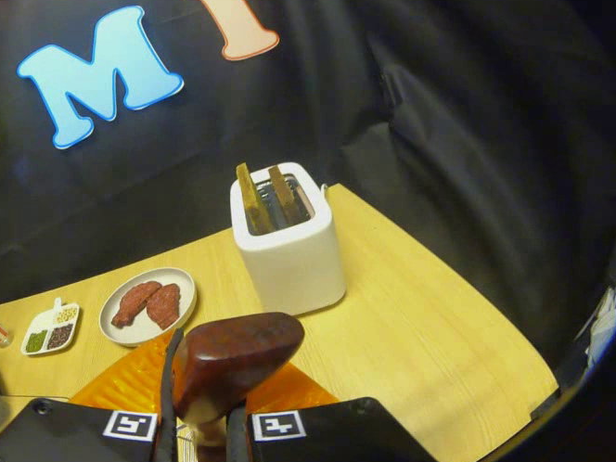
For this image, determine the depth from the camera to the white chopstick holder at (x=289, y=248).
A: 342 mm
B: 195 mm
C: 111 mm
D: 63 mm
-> A
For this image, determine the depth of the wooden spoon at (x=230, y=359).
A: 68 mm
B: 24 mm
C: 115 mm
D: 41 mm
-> A
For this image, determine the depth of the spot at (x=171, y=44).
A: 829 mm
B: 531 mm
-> B
